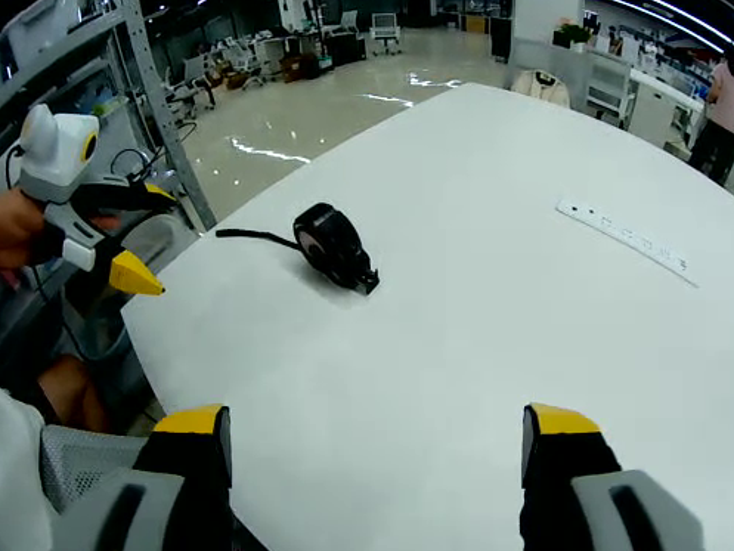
Measured in 3D, the distance from the spot at pixel (443, 73) to the spot at pixel (313, 464) is 447 centimeters.
Out of the spot at pixel (443, 73) and the spot at pixel (328, 293), the one further from the camera is the spot at pixel (443, 73).
Between the spot at pixel (244, 186) and the spot at pixel (254, 302), the object deeper in the scene is the spot at pixel (244, 186).
Along the camera's viewing axis, the spot at pixel (313, 464) is 25 centimeters out.
Seen from the camera, the spot at pixel (442, 229) lies at a depth of 42 centimeters.
The spot at pixel (587, 71) and the spot at pixel (244, 186) are 230 centimeters apart.
